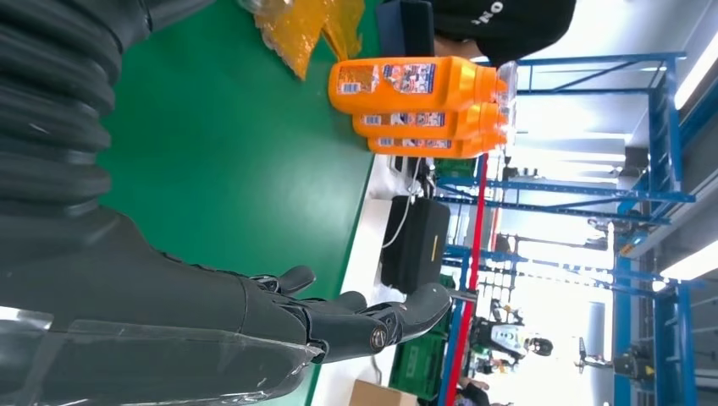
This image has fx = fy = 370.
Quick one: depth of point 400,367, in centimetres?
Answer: Maybe 231.7 cm.
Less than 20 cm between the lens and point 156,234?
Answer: no
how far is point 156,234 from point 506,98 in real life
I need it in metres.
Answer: Roughly 0.512 m in a straight line.
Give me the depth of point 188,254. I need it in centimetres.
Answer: Roughly 38.5 cm from the viewpoint.
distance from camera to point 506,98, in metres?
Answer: I'd estimate 0.560 m.
